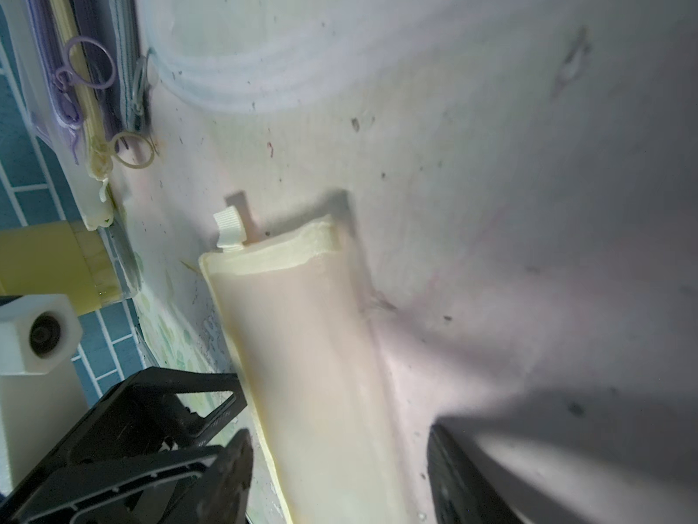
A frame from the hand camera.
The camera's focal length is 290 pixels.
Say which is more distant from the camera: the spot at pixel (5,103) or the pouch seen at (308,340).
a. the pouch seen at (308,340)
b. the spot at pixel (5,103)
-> b
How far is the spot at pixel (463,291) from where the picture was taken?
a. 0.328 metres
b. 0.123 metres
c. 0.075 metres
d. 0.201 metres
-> c
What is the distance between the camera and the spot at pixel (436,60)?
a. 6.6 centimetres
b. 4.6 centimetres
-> a
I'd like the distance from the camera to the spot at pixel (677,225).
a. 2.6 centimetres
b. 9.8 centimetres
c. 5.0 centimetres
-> c
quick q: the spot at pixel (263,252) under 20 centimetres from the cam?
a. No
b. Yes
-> b
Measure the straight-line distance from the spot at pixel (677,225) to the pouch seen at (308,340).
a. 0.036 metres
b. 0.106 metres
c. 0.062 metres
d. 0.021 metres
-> b
